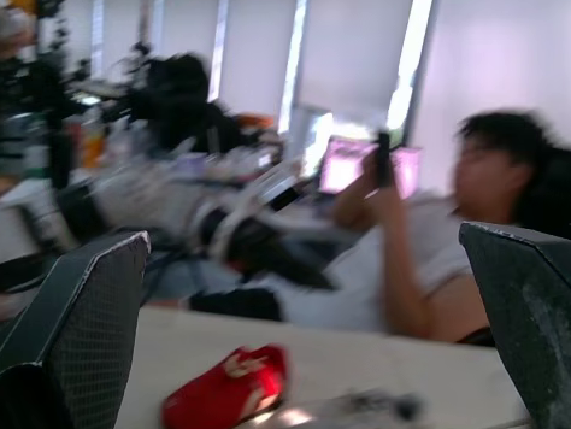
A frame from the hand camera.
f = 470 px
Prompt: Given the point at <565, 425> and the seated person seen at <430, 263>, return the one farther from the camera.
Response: The seated person seen at <430, 263>, it's more distant.

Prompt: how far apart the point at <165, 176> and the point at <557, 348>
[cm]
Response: It's about 43.2 cm.

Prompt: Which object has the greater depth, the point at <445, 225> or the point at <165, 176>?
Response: The point at <445, 225> is farther.

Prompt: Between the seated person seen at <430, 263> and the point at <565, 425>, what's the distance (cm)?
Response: About 96.3 cm.

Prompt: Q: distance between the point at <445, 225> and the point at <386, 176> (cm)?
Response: Around 18.4 cm.

